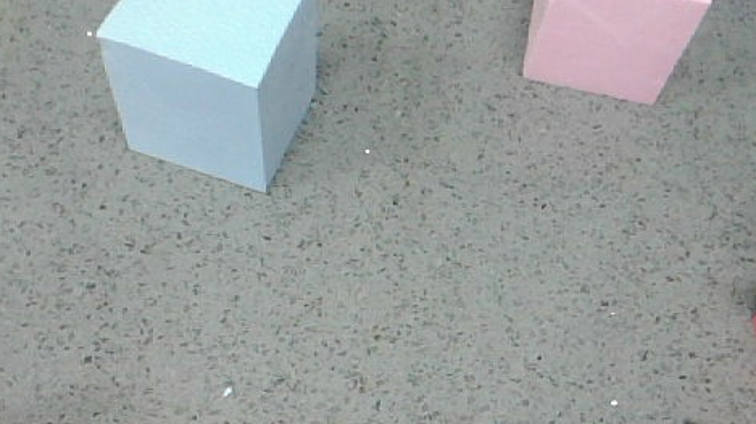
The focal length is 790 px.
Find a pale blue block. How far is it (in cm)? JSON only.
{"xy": [207, 39], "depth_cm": 27.8}
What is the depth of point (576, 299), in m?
0.315
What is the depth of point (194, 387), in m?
0.280
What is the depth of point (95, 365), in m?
0.281
